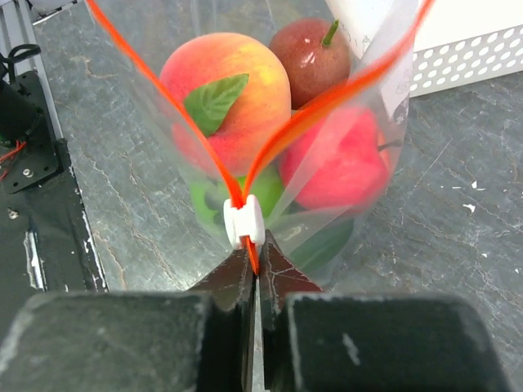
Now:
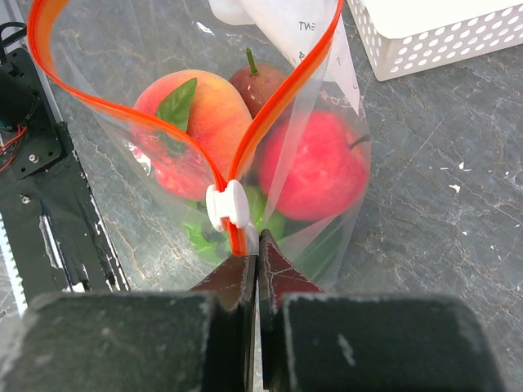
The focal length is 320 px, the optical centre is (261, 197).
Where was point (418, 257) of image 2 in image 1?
[436, 281]
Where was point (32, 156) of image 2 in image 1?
[26, 170]
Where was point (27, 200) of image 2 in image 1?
[15, 215]
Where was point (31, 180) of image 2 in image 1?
[22, 195]
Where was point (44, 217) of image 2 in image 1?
[30, 234]
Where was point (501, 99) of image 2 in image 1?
[509, 120]
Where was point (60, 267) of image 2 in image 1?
[41, 287]
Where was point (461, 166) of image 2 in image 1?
[474, 185]
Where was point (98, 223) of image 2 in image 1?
[87, 240]
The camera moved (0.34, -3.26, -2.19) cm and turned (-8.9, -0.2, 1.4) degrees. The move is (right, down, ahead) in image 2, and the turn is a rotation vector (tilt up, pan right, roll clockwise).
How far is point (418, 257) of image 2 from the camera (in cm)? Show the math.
Same point in image 1: (436, 281)
Lens distortion: small
Without the rotation = (436, 281) rotated by (8.9, 0.2, -1.4) degrees = (434, 226)
Shift in y = 226 - 257 = -31 px
Pixels from centre = 226 - 197 = 29 px
Depth = (focal length * move down - pixels from centre * move ahead) / shift = (320 * (-3.26) - 29 * (-2.19)) / (-31) = (-1043.2 - (-63.51)) / (-31) = -979.69 / (-31) = 31.6 cm
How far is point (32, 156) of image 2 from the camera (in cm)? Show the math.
Same point in image 1: (26, 170)
Lens distortion: small
Without the rotation = (26, 170) rotated by (8.9, 0.2, -1.4) degrees = (21, 125)
Shift in y = 125 - 156 = -31 px
Pixels from centre = 125 - 197 = -72 px
Depth = (focal length * move down - pixels from centre * move ahead) / shift = (320 * (-3.26) - (-72) * (-2.19)) / (-31) = (-1043.2 - 157.68) / (-31) = -1200.88 / (-31) = 38.7 cm
